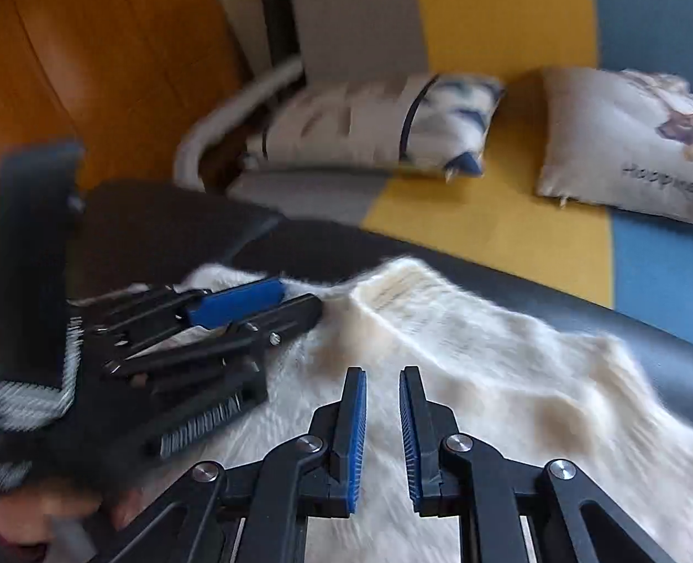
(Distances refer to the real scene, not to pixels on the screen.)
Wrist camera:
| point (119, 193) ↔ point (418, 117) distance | 611 millimeters |
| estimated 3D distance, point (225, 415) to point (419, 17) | 813 millimeters |
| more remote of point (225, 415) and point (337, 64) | point (337, 64) |
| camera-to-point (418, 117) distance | 512 millimeters |
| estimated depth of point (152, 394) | 98 millimeters |
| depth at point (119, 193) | 586 millimeters |
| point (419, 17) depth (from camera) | 576 millimeters |
